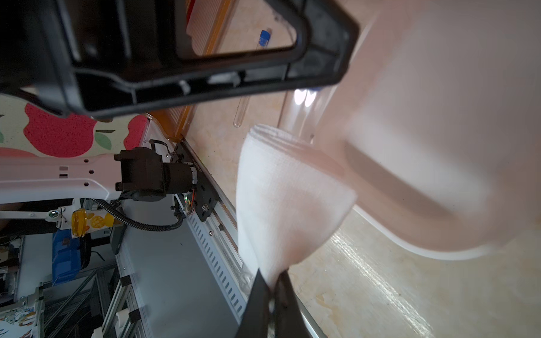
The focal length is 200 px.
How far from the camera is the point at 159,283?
546mm

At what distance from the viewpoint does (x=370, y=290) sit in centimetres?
23.5

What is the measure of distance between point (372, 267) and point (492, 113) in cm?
17.9

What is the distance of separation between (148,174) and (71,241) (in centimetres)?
182.6

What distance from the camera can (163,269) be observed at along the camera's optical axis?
1.757 ft

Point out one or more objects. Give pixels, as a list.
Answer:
- folded white cloth (291, 192)

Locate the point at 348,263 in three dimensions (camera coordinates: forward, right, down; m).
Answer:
(0.250, 0.097, 0.108)

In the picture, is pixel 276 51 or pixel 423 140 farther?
pixel 423 140

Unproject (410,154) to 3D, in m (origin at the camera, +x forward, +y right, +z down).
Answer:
(0.212, 0.147, -0.014)

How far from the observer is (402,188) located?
0.216m

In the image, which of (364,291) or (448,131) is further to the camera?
(364,291)

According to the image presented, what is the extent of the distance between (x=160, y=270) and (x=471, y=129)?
667 mm

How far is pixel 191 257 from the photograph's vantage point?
18.05 inches

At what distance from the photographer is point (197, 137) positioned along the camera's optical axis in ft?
1.515

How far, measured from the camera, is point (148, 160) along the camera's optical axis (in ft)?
1.184

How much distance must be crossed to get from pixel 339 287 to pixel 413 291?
0.078 meters

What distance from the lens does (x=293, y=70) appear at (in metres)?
0.059

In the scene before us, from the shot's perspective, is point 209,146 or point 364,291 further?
point 209,146
